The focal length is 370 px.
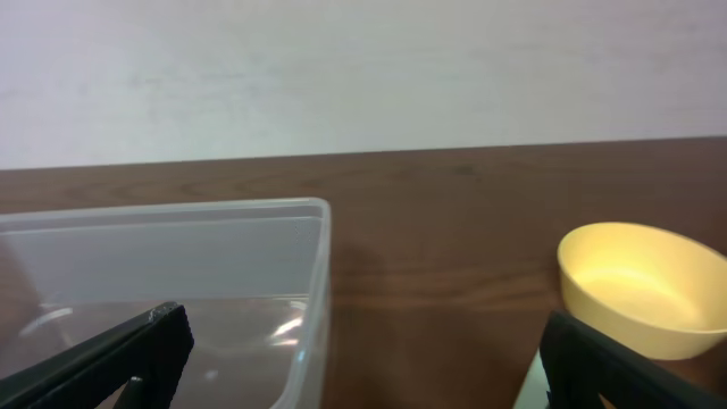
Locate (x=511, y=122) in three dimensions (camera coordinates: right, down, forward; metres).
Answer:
(0.233, -0.124, 0.565)

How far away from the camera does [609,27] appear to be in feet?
1.606

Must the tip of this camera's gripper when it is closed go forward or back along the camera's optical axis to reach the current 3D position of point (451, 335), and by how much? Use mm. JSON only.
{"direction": "forward", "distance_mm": 199}

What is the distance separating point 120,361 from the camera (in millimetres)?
71

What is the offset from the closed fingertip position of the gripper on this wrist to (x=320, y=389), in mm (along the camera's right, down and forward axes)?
(-28, 99, 170)

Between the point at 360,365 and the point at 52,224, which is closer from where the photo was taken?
the point at 360,365

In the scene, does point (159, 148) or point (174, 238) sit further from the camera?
point (159, 148)

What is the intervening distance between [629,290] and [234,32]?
563 millimetres

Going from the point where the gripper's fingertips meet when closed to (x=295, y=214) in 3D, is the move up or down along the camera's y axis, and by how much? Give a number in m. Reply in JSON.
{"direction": "up", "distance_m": 0.026}

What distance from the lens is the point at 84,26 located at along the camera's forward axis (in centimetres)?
53.8

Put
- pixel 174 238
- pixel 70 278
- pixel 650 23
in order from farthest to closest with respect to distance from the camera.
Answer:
pixel 650 23
pixel 70 278
pixel 174 238

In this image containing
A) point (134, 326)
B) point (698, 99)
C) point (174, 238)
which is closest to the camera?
point (134, 326)

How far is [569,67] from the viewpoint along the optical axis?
0.519m

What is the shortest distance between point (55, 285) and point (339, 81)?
1.377ft

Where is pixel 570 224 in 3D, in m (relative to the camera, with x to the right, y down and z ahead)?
(0.232, 0.023, 0.404)

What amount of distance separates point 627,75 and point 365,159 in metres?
0.396

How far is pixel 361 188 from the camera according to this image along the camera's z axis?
0.514 m

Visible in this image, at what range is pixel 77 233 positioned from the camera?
0.318 meters

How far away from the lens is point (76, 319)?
0.340 meters

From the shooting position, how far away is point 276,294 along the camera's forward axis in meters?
0.344

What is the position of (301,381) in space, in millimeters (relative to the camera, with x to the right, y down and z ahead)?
(-38, 115, 237)

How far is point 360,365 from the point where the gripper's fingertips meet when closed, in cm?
20.3

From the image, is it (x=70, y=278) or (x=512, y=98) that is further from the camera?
(x=512, y=98)

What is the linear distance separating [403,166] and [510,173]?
0.152 meters

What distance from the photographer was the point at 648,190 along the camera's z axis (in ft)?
1.473

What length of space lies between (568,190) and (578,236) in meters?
0.167

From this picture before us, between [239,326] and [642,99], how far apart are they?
24.35 inches
